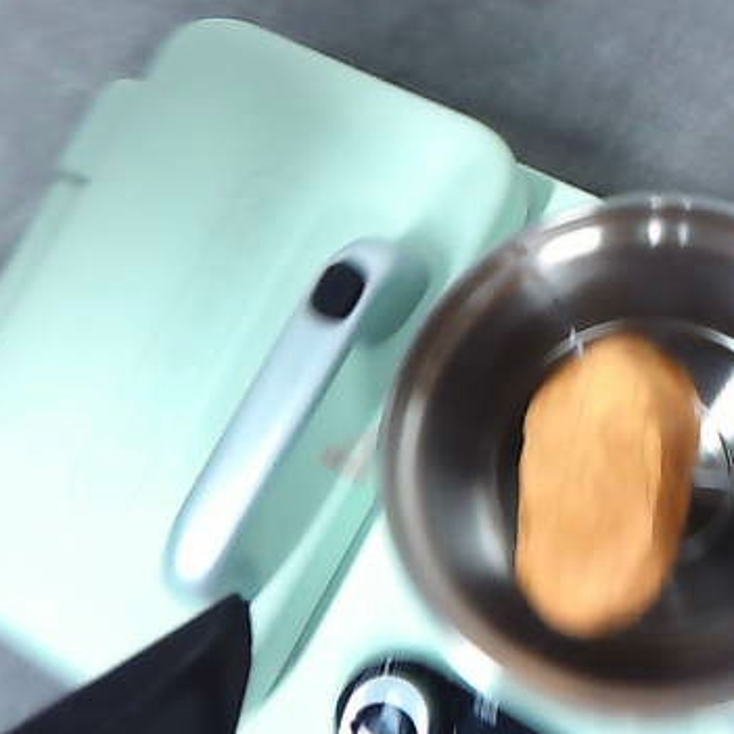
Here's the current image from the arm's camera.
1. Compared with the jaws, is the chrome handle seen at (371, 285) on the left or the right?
left
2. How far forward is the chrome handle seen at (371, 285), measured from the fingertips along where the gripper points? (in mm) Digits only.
194
